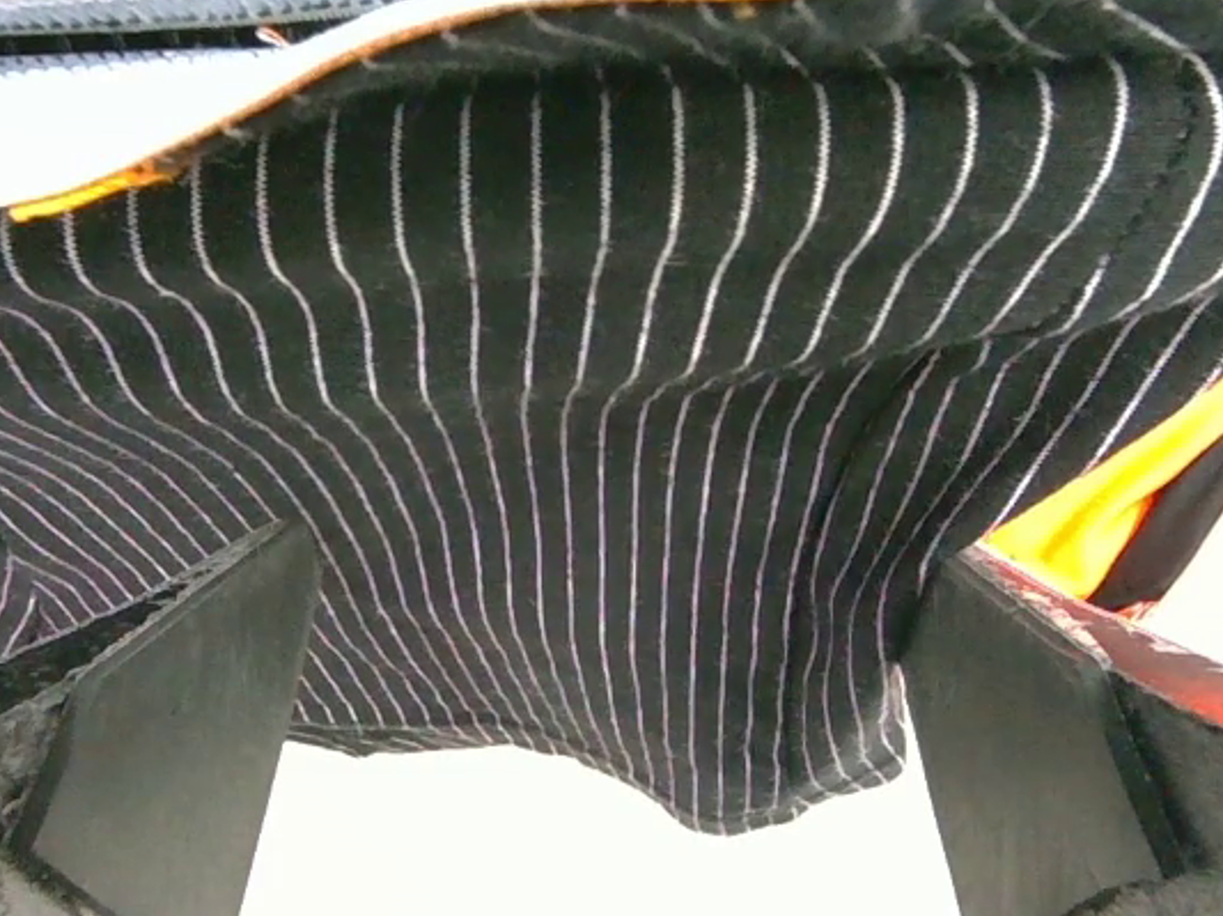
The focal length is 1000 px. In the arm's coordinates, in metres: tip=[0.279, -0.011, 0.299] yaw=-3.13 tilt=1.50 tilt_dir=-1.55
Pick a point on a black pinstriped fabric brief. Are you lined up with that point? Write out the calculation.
Black pinstriped fabric brief: pixel (609, 320)
Going straight down, the gripper lands at: (597, 538)
Error right in the picture: about 0.008 m
Error up in the picture: about 0.002 m
Picture right, in the arm's axes = (cos(yaw), sin(yaw)) = (cos(-3.13), sin(-3.13)) = (-1.000, -0.012)
Picture up, in the arm's axes = (-sin(yaw), cos(yaw)) = (0.012, -1.000)
Move = error right * picture right + error up * picture up = 0.008 * (-1.000, -0.012) + 0.002 * (0.012, -1.000) = (-0.008, -0.002) m
New position = tip + move = (0.279, -0.011) + (-0.008, -0.002) = (0.271, -0.013) m
Length of the move = sqrt((-0.008)^2 + (-0.002)^2) = 0.008 m
Lined up (within 0.02 m)? 0.008 < 0.02, so yes
